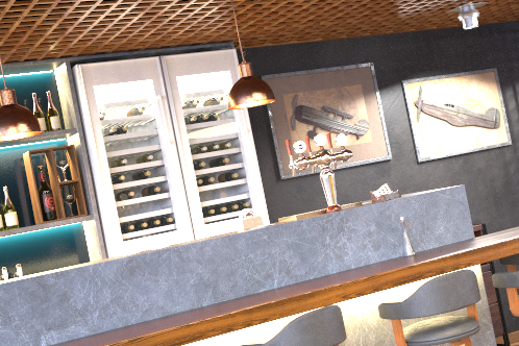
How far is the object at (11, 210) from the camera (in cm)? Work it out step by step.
Endpoints: (5, 186), (13, 228)
True size ~ 27.5 cm
Size in the image = sqrt((13 - 5)**2 + (228 - 186)**2) = 43 px
Focal length ~ 920 px
Distance = focal length * true size / size in the image = 920 * 27.5 / 43 = 588.4 cm
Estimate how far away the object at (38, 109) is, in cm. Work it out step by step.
Endpoints: (31, 93), (45, 131)
True size ~ 26.7 cm
Size in the image = sqrt((45 - 31)**2 + (131 - 93)**2) = 40 px
Distance = focal length * true size / size in the image = 920 * 26.7 / 40 = 614.1 cm
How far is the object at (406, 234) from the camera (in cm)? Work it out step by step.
Endpoints: (402, 216), (411, 256)
True size ~ 21.5 cm
Size in the image = sqrt((411 - 402)**2 + (256 - 216)**2) = 41 px
Distance = focal length * true size / size in the image = 920 * 21.5 / 41 = 482.4 cm
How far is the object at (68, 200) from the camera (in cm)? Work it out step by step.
Endpoints: (66, 184), (72, 216)
True size ~ 21.7 cm
Size in the image = sqrt((72 - 66)**2 + (216 - 184)**2) = 33 px
Distance = focal length * true size / size in the image = 920 * 21.7 / 33 = 605.0 cm
